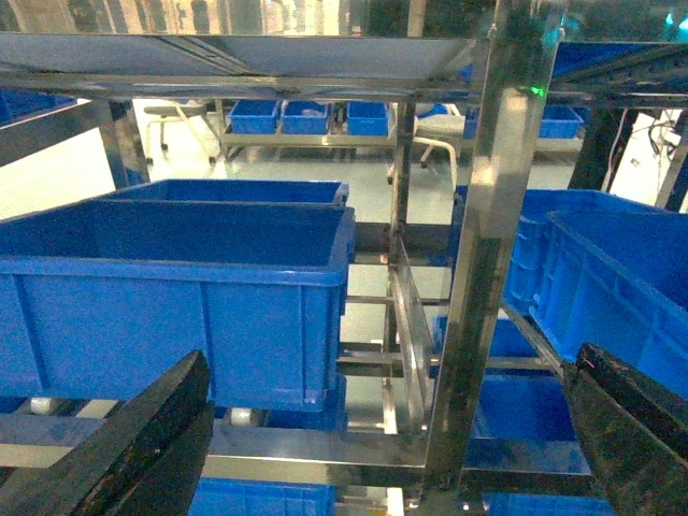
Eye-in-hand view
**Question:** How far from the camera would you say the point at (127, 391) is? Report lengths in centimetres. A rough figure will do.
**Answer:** In this image, the depth of the point at (127, 391) is roughly 49 centimetres.

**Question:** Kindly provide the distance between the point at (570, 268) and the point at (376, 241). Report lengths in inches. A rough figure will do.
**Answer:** The point at (570, 268) and the point at (376, 241) are 24 inches apart.

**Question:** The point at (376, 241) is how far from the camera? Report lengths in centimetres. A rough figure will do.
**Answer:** In camera coordinates, the point at (376, 241) has a depth of 114 centimetres.

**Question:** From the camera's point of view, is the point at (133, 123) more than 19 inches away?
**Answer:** Yes

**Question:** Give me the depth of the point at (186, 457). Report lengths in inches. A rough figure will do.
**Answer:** Measured from the camera, the point at (186, 457) is 4 inches away.

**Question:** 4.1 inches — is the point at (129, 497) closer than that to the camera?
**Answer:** Yes

